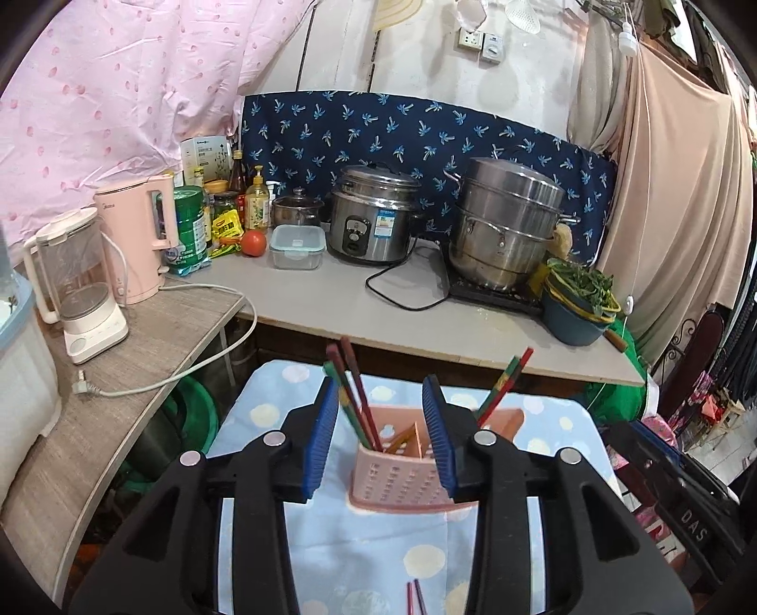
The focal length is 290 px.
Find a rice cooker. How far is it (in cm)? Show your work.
Pixel: (374, 223)
Endpoints: (331, 208), (411, 223)
Span in pixels = √((411 - 331)² + (223 - 208)²) = 81 px
Actual span ≈ 22.3 cm
Depth = focal length · actual span / span in pixels = 290 · 22.3 / 81 = 79.8 cm
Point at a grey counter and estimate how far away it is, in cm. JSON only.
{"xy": [331, 303], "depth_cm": 62.8}
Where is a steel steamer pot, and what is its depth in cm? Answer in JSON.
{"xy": [506, 227], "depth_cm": 61.7}
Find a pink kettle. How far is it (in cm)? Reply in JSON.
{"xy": [137, 237], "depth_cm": 40.9}
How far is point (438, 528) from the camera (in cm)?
28.2
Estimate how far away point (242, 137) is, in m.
0.901
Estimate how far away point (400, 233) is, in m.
0.789
